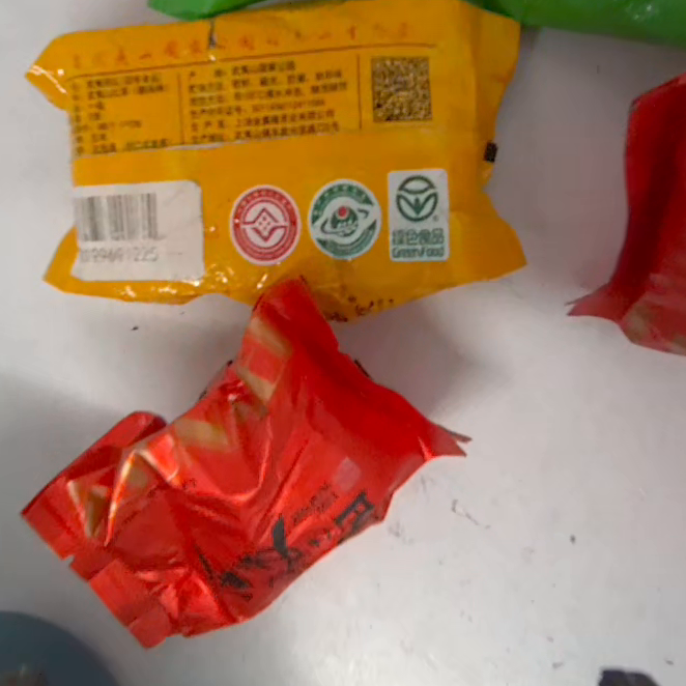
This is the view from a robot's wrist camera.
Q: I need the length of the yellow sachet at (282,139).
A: 9.2 centimeters
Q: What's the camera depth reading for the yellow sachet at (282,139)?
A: 14.4 centimeters
